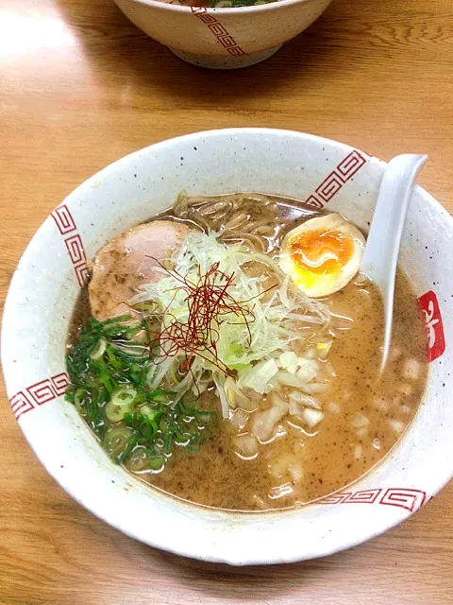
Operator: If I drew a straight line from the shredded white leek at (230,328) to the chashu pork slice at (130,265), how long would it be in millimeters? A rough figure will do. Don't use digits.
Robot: sixty-five millimetres
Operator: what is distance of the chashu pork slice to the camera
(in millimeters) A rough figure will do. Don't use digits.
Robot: four hundred four millimetres
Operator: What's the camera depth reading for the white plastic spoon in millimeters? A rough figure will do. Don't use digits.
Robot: three hundred ninety-two millimetres
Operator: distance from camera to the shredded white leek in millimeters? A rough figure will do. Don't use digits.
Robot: three hundred seventy-six millimetres
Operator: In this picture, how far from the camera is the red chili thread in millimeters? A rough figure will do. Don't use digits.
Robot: three hundred seventy-four millimetres
